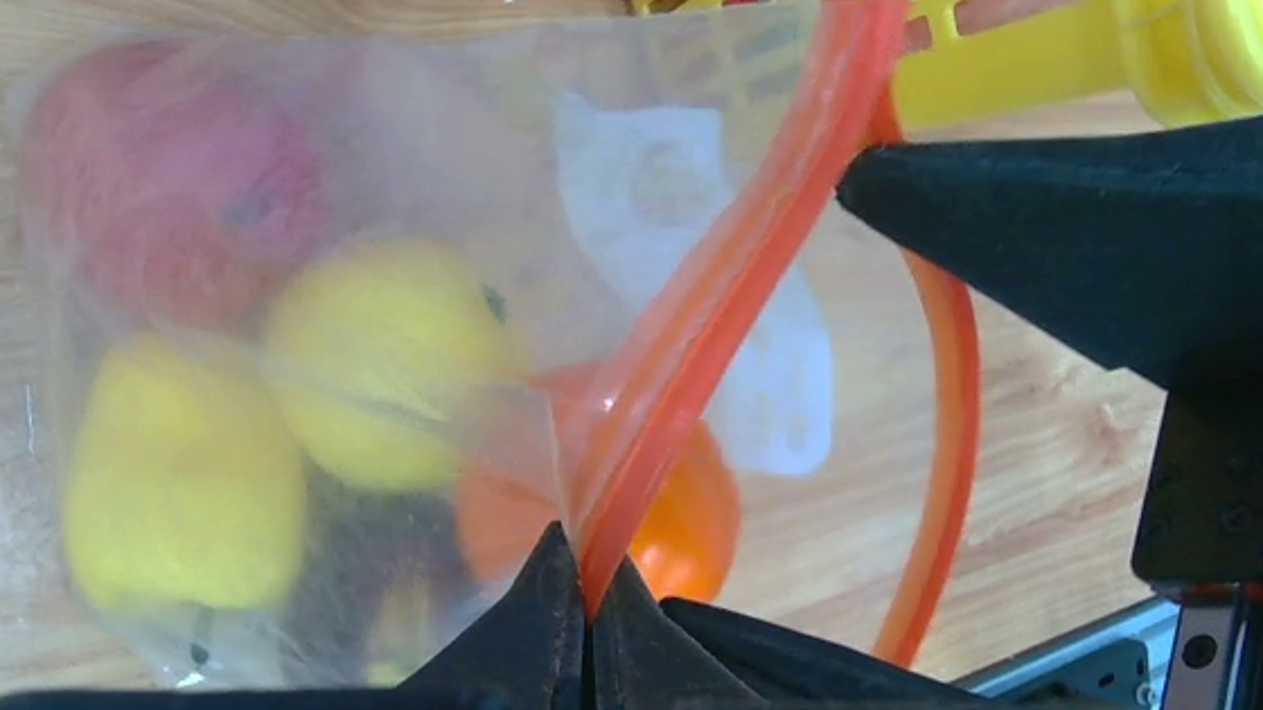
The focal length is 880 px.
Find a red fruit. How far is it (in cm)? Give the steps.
Pixel: (179, 188)
Endpoints: (79, 272), (256, 95)
Apparent span = sqrt((256 - 79)^2 + (272 - 95)^2) = 250 px
Actual span ≈ 8.6 cm
Depth = focal length * actual span / apparent span = 880 * 8.6 / 250 = 30.3 cm
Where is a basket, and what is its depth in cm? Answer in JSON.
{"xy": [1171, 25], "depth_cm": 17.5}
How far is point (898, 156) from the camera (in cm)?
13.7
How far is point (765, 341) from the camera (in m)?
0.415
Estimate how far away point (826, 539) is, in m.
0.440
